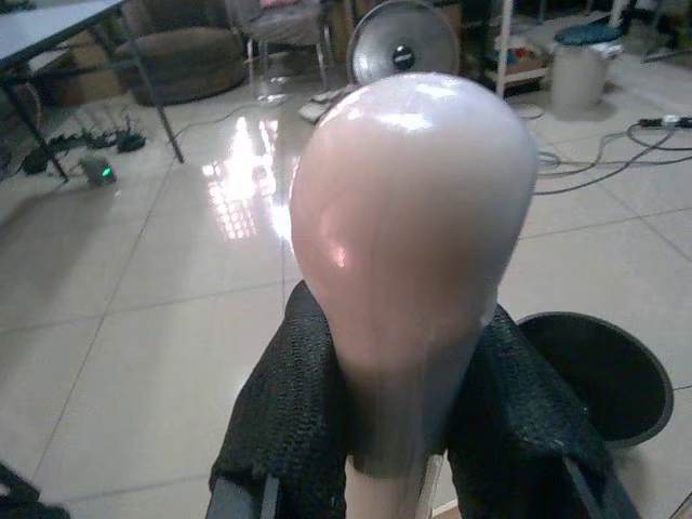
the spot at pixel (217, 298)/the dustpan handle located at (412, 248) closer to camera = the dustpan handle located at (412, 248)
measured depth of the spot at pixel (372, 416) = 3 inches
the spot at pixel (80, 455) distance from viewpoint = 34 inches
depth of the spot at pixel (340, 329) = 2 inches
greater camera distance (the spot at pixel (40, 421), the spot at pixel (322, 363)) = the spot at pixel (40, 421)
